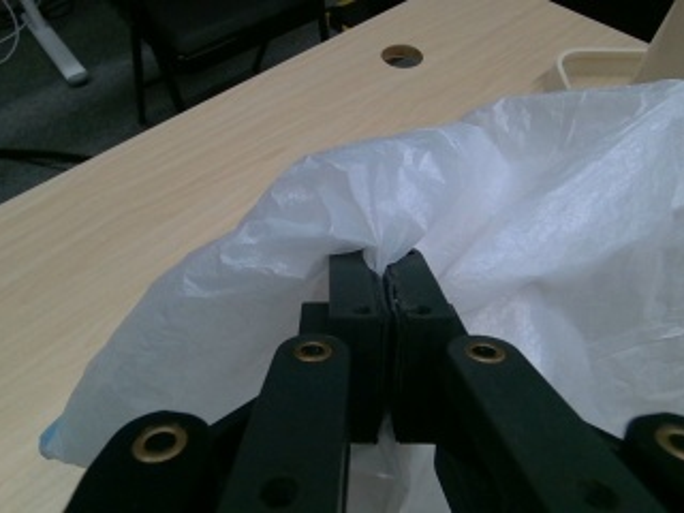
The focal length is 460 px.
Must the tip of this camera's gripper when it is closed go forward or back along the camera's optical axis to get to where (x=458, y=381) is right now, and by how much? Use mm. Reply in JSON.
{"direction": "back", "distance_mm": 44}

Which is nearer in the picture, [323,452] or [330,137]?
[323,452]

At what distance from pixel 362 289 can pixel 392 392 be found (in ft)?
0.065

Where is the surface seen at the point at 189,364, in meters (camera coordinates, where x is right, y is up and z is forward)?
(-0.040, -0.028, 0.119)

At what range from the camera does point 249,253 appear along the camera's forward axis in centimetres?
10.7

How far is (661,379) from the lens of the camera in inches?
4.90

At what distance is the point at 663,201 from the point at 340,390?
0.109 meters

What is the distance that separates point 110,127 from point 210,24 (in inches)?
24.49

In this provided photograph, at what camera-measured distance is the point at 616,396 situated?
0.126 meters

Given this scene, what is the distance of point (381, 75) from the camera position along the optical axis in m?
0.528

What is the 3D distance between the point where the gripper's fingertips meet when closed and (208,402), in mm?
57

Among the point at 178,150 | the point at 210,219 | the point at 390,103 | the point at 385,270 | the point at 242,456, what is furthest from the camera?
the point at 390,103

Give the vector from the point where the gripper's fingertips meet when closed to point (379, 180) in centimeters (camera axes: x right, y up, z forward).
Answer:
(0.1, 2.5, 0.0)

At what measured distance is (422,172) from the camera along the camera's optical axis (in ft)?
0.387

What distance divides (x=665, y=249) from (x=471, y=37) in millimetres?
538

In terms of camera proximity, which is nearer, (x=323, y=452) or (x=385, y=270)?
(x=323, y=452)

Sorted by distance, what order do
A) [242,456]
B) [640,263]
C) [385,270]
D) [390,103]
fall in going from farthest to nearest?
1. [390,103]
2. [640,263]
3. [385,270]
4. [242,456]

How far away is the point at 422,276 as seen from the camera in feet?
0.306

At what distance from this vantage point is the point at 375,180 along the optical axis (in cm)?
11.3

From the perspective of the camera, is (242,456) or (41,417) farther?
(41,417)

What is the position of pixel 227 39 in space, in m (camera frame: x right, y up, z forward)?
(-0.244, 0.462, 0.976)

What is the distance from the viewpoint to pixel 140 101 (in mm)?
1282

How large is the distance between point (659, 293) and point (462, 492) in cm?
8.7

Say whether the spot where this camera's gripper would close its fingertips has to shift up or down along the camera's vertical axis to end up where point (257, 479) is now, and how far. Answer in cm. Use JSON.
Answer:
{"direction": "down", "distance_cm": 1.8}

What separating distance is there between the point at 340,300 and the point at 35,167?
1519 millimetres

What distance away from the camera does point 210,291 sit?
0.361ft

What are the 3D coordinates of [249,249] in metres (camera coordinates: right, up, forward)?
(-0.022, 0.002, 0.107)
